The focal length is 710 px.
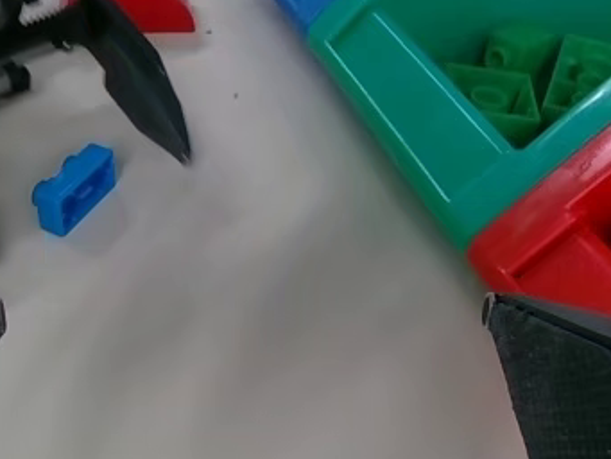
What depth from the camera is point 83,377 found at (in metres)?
0.19

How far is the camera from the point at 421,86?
234 mm

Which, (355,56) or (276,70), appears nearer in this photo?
(355,56)

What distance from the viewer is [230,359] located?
20.2 centimetres

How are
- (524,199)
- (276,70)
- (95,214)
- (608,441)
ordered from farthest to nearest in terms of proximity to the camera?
1. (276,70)
2. (95,214)
3. (524,199)
4. (608,441)

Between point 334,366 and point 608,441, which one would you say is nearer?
point 608,441

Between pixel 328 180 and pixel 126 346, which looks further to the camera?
pixel 328 180

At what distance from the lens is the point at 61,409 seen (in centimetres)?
18.2

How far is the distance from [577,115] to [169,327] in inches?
4.96

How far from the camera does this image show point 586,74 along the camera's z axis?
0.943 ft

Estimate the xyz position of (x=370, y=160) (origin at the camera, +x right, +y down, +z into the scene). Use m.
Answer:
(0.024, -0.026, 0.278)

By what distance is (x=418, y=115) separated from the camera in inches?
9.08

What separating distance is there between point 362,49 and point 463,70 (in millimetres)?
43

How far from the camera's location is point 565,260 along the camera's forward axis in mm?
185

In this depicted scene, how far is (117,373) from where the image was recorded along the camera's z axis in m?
0.19

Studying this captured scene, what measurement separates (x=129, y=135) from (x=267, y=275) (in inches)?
3.50

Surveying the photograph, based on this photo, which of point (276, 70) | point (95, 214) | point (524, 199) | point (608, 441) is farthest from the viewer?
point (276, 70)

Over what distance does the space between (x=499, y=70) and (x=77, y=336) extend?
18.2cm

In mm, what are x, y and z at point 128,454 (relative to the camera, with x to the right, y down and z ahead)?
(-46, 58, 175)

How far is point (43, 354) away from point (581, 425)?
15.5cm

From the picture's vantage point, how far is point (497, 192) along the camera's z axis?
201 mm

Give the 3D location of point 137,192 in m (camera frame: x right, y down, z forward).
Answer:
(-0.061, -0.013, 0.250)

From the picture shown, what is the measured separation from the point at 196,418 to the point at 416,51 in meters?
0.14
